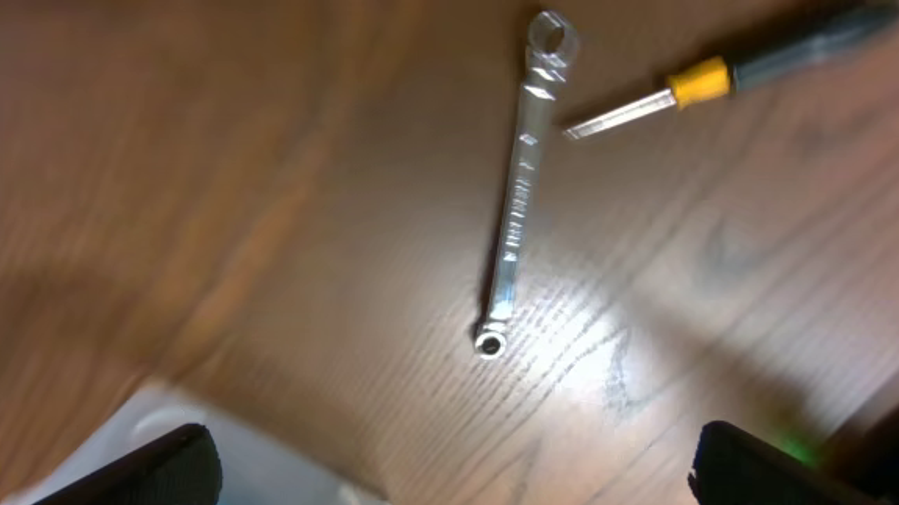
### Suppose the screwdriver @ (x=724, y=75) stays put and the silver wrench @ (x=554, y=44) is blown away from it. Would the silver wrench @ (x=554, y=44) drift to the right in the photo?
no

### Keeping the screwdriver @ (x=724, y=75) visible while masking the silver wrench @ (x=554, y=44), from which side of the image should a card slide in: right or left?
left

